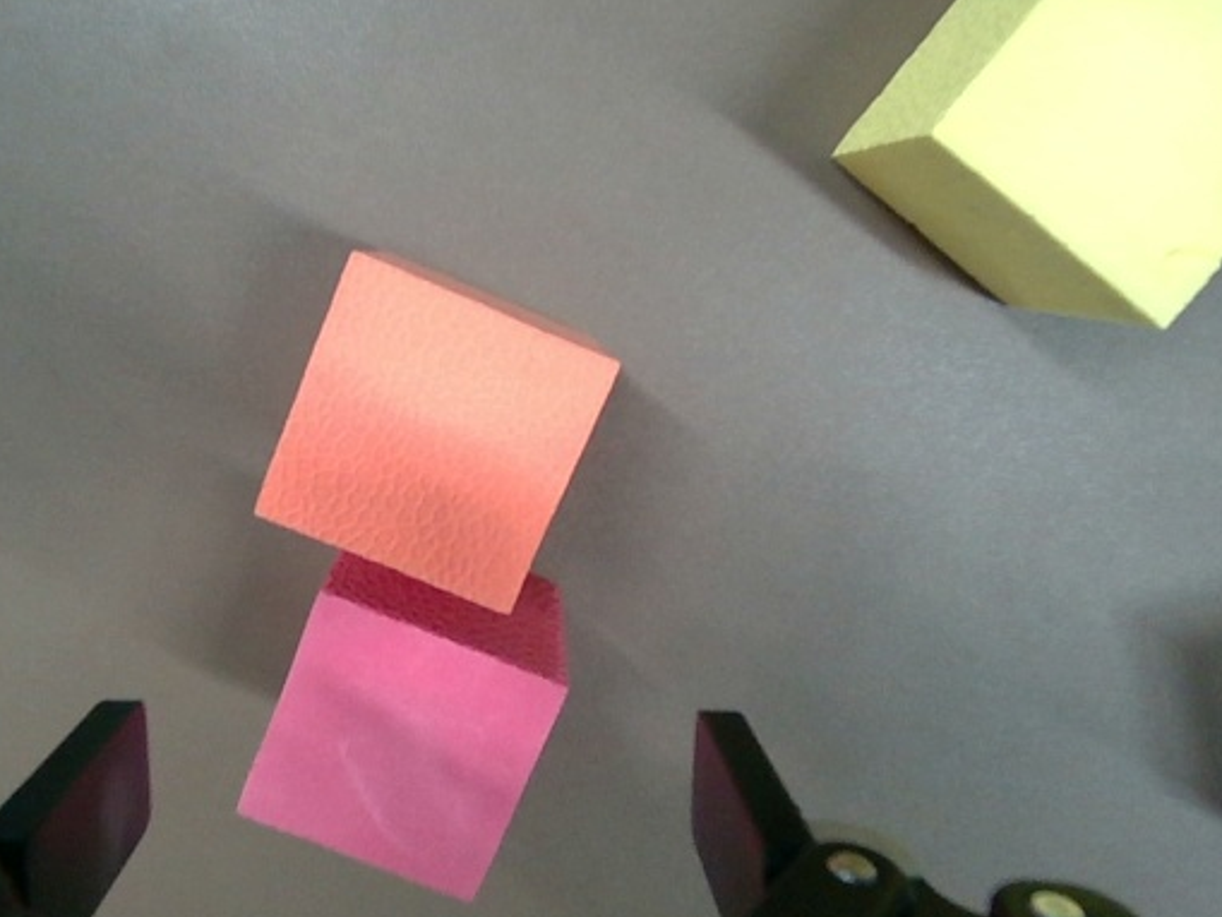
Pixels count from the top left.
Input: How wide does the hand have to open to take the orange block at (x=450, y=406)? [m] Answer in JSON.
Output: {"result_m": 0.059}
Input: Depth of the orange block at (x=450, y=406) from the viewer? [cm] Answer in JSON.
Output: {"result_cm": 19.3}
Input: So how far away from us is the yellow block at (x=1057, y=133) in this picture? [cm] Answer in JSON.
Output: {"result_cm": 18.2}
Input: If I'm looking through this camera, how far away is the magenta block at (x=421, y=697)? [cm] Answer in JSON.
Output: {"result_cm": 20.7}
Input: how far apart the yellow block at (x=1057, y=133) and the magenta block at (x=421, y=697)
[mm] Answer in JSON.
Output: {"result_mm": 176}
